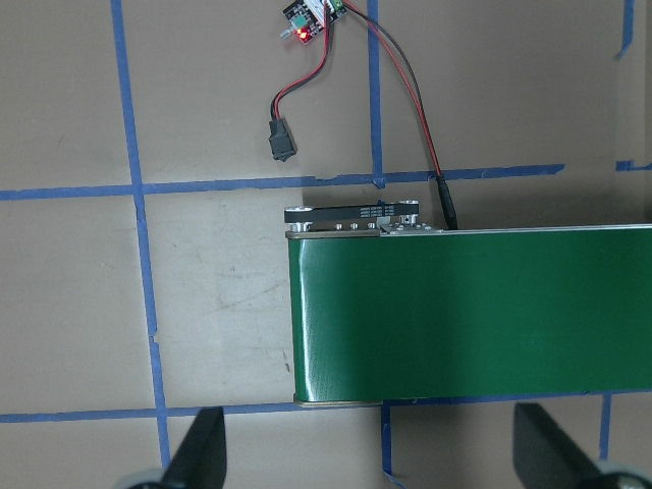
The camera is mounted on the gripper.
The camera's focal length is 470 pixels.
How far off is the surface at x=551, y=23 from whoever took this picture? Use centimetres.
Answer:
44.9 centimetres
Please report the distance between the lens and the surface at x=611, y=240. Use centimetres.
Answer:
41.0 centimetres
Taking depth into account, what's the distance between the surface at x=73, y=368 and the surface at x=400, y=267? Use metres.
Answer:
0.361 metres
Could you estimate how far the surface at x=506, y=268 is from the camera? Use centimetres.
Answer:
41.2 centimetres
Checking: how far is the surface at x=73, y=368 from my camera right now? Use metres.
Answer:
0.498 metres
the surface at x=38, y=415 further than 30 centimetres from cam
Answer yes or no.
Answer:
Yes
